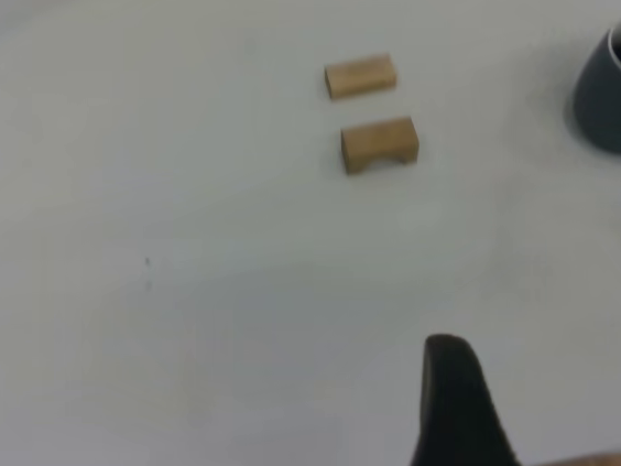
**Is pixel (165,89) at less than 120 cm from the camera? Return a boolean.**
True

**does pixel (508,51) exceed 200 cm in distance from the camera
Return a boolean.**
False

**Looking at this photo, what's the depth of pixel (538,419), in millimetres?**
I'd estimate 468 mm.

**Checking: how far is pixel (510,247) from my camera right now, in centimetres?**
Its depth is about 53.2 cm.

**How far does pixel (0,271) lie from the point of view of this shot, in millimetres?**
Looks like 551 mm.

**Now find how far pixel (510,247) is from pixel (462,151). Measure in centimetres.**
~9.8 cm

